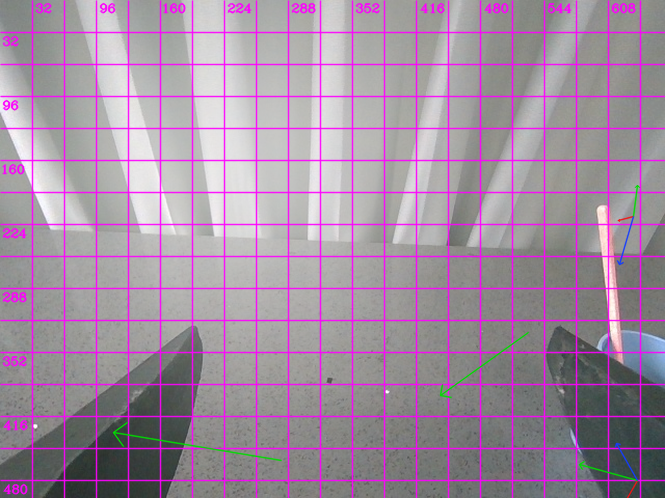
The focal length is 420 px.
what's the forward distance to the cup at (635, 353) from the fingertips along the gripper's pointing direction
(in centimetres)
18.5 cm
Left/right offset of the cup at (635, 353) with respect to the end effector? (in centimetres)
right: 25.1 cm
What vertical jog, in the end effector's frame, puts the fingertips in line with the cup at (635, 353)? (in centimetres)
down: 18.0 cm
